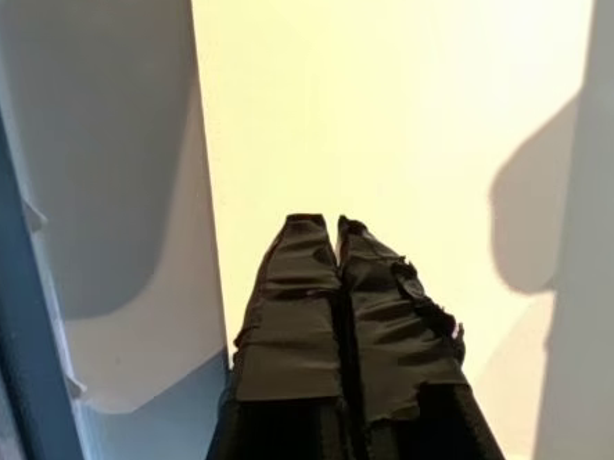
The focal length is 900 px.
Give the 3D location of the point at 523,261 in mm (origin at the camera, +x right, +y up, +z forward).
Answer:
(66, -10, 280)

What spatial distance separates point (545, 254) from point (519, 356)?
3.9 cm

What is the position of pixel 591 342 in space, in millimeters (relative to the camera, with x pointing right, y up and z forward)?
(95, -38, 304)

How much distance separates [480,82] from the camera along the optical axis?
24.6 centimetres

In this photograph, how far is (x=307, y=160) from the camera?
238 millimetres

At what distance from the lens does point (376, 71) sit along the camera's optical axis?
234 mm

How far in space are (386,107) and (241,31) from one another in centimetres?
4.5

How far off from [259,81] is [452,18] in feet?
0.173

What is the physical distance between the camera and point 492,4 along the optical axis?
0.778ft

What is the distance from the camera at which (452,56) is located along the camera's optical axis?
0.240 m

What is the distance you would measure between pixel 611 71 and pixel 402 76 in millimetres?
62

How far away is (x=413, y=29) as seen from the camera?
23.3 centimetres

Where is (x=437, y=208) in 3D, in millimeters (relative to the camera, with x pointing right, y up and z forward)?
(37, 6, 259)

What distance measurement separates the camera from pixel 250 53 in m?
0.220

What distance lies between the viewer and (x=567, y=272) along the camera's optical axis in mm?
287

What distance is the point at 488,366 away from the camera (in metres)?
0.296

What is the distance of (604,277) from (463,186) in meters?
0.067
